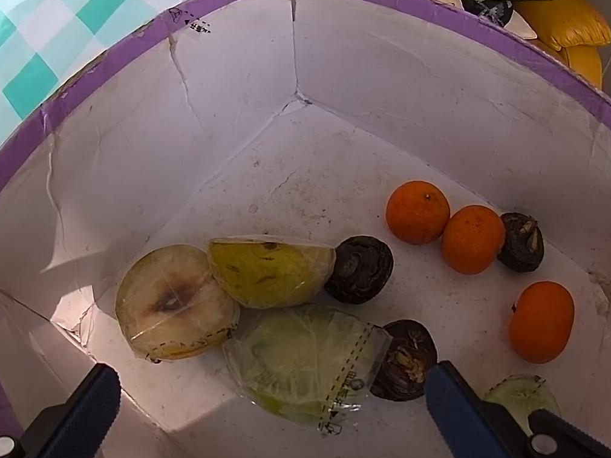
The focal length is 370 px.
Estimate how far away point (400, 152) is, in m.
0.245
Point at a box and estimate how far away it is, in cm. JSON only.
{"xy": [277, 103], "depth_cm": 25.8}
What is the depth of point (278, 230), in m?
0.224
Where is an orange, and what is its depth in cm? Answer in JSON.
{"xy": [418, 210], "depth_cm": 19.1}
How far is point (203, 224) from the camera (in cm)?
22.9
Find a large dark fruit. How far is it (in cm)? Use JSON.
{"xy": [365, 262], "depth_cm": 18.7}
